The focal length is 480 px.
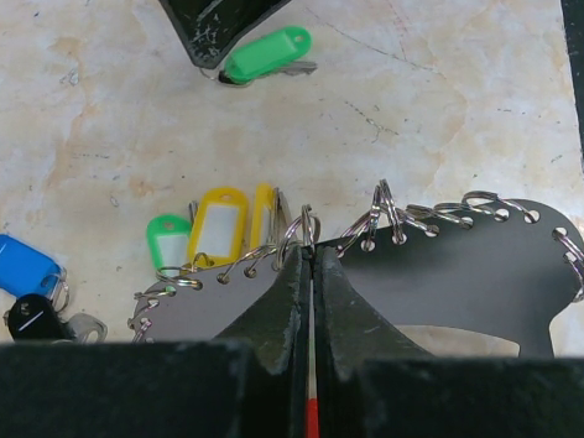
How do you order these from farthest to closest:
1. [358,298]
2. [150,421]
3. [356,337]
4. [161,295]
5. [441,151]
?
1. [441,151]
2. [161,295]
3. [358,298]
4. [356,337]
5. [150,421]

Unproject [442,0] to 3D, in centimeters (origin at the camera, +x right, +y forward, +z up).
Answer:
(8.1, 25.2, 11.8)

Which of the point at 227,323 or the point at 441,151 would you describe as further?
the point at 441,151

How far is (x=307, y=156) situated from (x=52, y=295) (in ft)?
0.444

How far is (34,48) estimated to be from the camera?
0.291 metres

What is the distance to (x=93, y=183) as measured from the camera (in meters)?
0.249

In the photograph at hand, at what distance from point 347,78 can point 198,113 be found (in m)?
0.079

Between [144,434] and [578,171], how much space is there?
0.225m

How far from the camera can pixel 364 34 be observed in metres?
0.253

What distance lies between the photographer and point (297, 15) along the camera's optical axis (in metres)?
0.265

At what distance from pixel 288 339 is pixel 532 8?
0.241 metres

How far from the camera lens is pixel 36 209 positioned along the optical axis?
0.250 m

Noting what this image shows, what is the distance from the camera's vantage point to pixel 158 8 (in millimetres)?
285

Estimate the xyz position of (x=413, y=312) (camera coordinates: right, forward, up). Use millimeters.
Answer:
(39, 154, -30)

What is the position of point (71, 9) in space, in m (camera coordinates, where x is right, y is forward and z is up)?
(-0.137, 0.297, 0.130)

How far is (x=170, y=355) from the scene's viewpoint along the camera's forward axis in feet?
0.115

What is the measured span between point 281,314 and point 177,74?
205 millimetres

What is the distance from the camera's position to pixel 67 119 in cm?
26.7

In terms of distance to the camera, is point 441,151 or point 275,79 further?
point 275,79

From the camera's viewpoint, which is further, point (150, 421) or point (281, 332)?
point (281, 332)

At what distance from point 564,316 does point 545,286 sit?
0.056 m

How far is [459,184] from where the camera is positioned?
21.5 cm

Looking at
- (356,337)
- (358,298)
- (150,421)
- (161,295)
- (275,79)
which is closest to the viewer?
(150,421)
